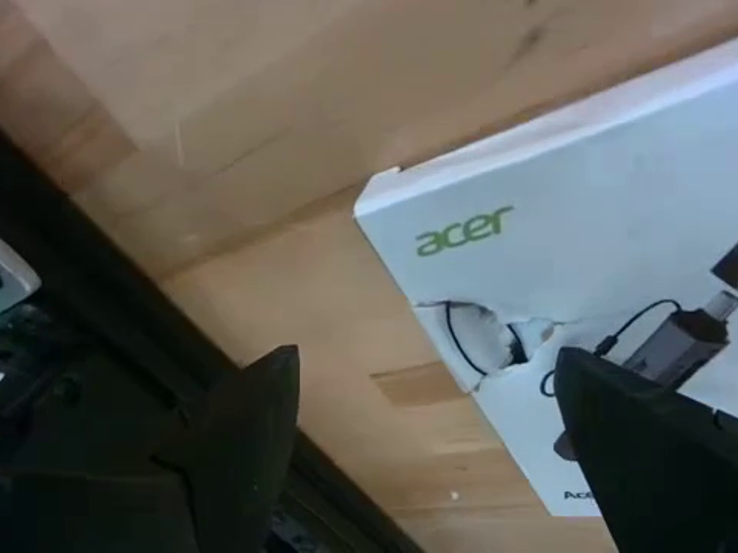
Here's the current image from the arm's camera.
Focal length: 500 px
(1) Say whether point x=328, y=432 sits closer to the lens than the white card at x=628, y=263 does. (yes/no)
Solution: No.
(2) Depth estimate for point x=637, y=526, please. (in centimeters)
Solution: 7.6
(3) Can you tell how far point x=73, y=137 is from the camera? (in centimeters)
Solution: 13.0
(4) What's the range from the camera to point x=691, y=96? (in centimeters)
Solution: 7.4
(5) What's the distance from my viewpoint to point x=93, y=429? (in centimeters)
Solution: 13.0
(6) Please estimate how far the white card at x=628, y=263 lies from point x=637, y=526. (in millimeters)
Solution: 47
